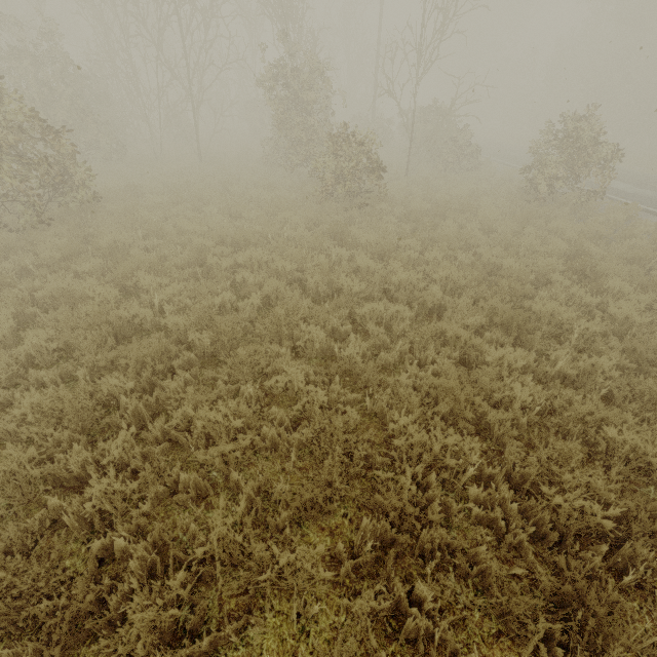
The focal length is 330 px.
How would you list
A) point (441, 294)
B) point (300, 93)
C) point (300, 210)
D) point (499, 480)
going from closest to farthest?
point (499, 480) < point (441, 294) < point (300, 210) < point (300, 93)

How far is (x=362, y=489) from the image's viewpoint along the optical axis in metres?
3.65

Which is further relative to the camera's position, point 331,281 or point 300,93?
point 300,93

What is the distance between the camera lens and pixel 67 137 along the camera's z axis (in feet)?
48.8

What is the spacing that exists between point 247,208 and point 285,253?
4.59 m

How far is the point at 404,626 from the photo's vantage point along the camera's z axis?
99.0 inches

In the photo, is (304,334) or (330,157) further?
(330,157)

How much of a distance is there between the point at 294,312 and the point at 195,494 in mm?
2962

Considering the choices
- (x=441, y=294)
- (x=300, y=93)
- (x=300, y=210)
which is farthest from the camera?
(x=300, y=93)

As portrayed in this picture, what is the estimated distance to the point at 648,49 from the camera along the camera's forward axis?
26.5 meters

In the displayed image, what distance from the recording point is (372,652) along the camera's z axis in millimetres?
2578

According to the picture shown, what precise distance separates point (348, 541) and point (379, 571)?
14.4 inches

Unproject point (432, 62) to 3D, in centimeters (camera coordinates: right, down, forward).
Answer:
(423, -1080, 1332)

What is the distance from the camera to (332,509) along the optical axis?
124 inches

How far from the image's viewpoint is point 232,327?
19.4 ft

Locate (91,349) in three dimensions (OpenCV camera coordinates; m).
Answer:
(-3.48, 0.31, 4.84)

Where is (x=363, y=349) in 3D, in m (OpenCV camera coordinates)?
(0.57, 0.34, 5.31)

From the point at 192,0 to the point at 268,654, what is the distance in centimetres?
2166

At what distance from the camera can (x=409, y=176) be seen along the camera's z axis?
16.0m

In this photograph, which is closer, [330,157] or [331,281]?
[331,281]

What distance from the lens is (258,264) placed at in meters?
7.45

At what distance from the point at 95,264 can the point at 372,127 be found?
23.2 m
